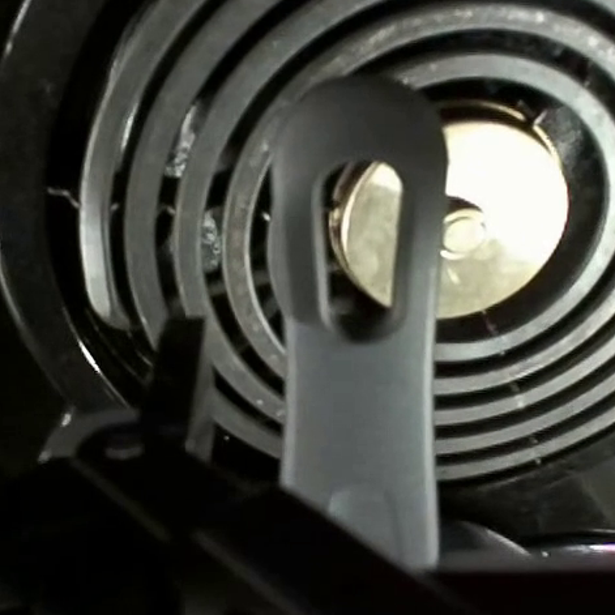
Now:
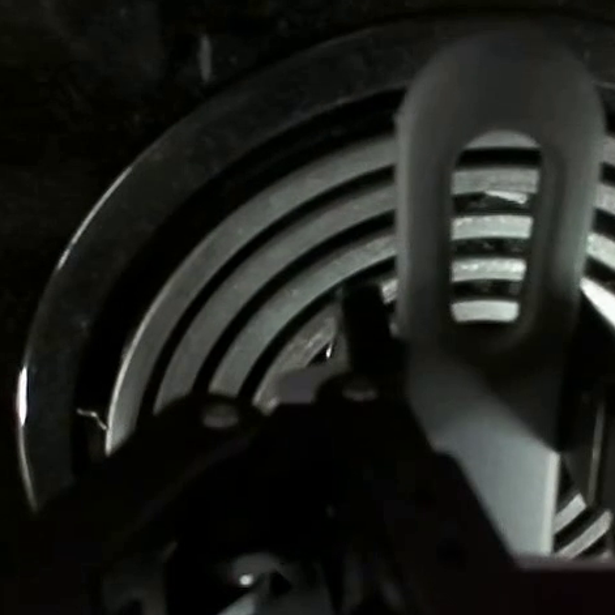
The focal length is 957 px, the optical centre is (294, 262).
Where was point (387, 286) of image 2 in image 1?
[370, 41]
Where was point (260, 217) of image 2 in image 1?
out of view
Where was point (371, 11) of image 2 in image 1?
out of view
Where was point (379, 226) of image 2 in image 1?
out of view
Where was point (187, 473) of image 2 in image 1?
on the gripper
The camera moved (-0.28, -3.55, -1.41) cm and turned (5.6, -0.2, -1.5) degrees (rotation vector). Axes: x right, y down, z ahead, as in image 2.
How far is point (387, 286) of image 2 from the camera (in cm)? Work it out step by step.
In image 1: (370, 41)
Lens distortion: small
Without the rotation = (370, 41) rotated by (-5.6, 0.2, 1.5) degrees = (376, 140)
Shift in y = 140 − 286 = -146 px
Pixels from centre = 140 − 262 = -122 px
Depth = (focal length × move down − pixels from centre × move ahead) ÷ shift = (957 × (-3.55) − (-122) × (-1.41)) ÷ (-146) = (-3397.35 − 172.02) ÷ (-146) = -3569.37 ÷ (-146) = 24.4 cm
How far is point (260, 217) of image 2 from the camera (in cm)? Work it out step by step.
In image 1: out of view, so can't triangulate
Depth ≈ 22.6 cm
